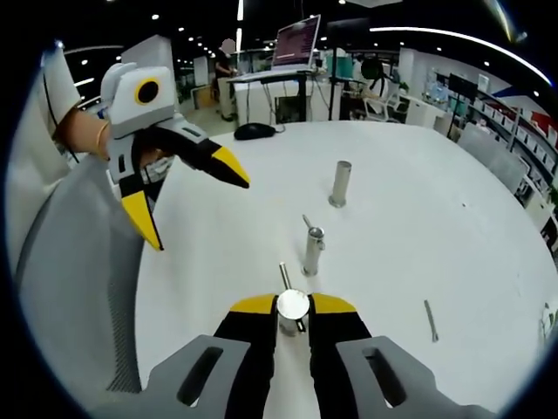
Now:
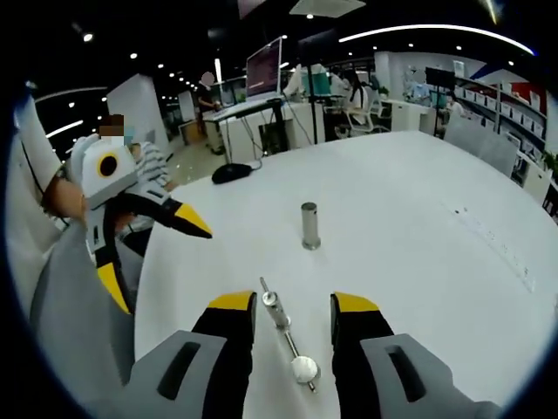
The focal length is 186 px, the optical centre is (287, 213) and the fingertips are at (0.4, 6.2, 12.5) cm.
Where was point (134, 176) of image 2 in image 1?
[172, 110]
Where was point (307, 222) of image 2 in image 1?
[340, 178]
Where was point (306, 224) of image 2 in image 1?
[338, 180]
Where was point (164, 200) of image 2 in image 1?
[201, 139]
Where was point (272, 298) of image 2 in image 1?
[316, 233]
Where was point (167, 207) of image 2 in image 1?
[204, 147]
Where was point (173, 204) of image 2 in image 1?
[211, 145]
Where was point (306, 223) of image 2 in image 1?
[339, 178]
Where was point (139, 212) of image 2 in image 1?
[169, 150]
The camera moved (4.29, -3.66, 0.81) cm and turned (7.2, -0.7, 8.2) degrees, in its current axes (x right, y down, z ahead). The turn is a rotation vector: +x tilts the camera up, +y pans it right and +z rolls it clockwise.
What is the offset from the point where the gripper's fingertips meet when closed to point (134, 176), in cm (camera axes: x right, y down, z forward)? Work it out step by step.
Same point in image 1: (172, 110)
Lens distortion: too large to triangulate
Depth ≈ 16.9 cm
Right of the camera ≈ -19.0 cm
Down from the camera ≈ -4.6 cm
From the fingertips = (right, down, depth) − fingertips = (-19.0, -4.6, 16.9) − (0.4, 6.2, 12.5) = (-19.4, -10.8, 4.4) cm
Would the fingertips close on that exact spot? no
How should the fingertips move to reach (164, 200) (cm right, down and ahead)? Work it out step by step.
Same point in image 1: (201, 139)
Lens distortion: too large to triangulate
Depth ≈ 18.0 cm
Right of the camera ≈ -14.2 cm
Down from the camera ≈ -1.5 cm
From the fingertips = (right, down, depth) − fingertips = (-14.2, -1.5, 18.0) − (0.4, 6.2, 12.5) = (-14.6, -7.7, 5.5) cm
Would the fingertips close on that exact spot? no
